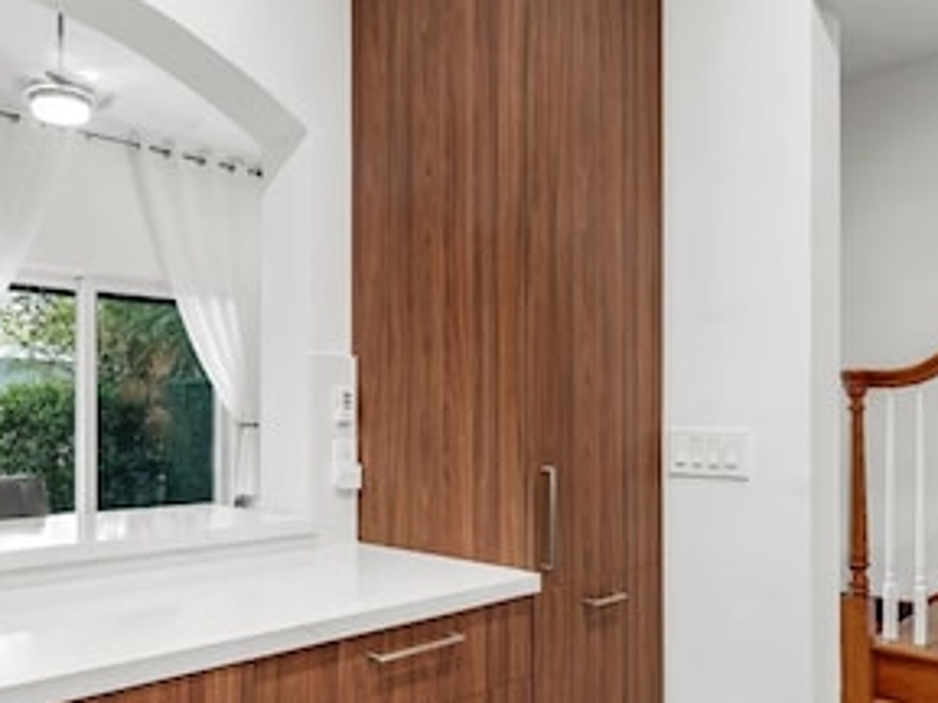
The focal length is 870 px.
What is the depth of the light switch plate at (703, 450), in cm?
214.0
